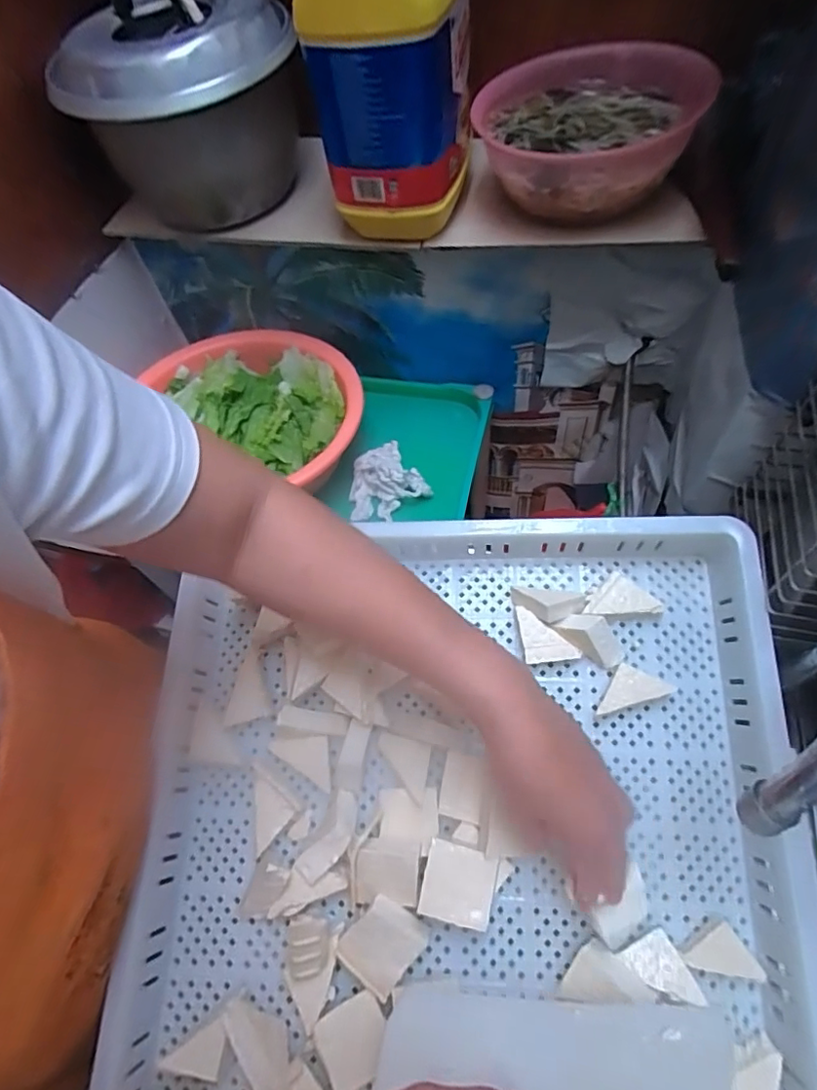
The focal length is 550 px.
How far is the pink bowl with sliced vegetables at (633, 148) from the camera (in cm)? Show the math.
Edge pixels: (472, 103), (713, 103)
True size ≈ 24.4 cm
Size in the image = 713 − 472 = 241 px
Depth = focal length × true size / size in the image = 550 × 24.4 / 241 = 55.7 cm
